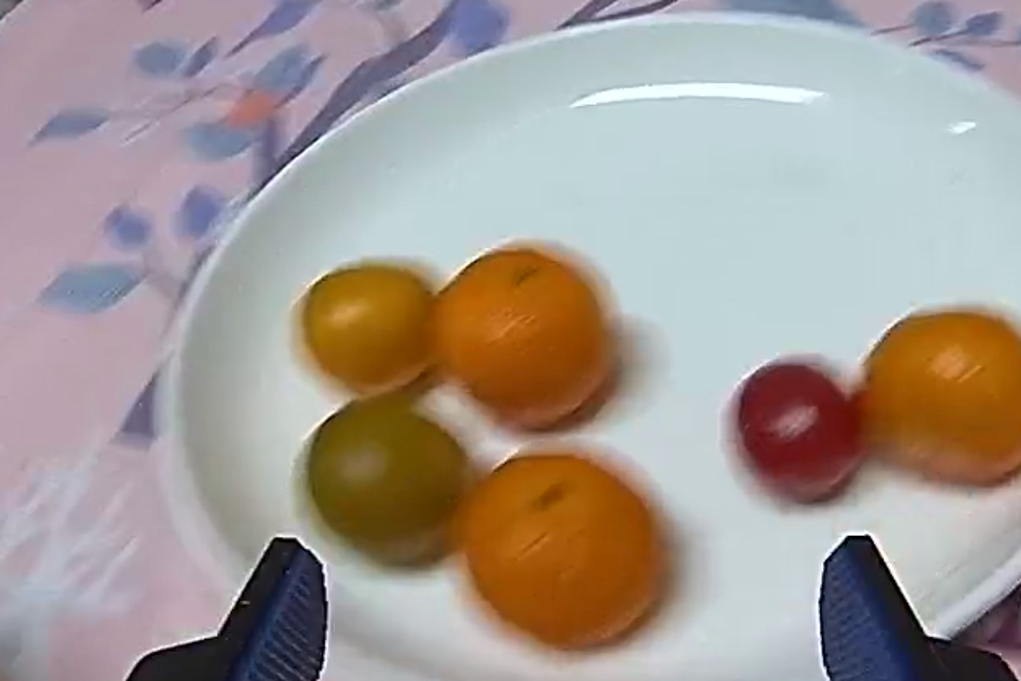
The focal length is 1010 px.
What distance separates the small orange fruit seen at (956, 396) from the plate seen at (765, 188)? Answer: About 12.7 cm.
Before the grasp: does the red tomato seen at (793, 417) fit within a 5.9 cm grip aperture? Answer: Yes
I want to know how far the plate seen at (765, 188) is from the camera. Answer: That's 30.8 cm.
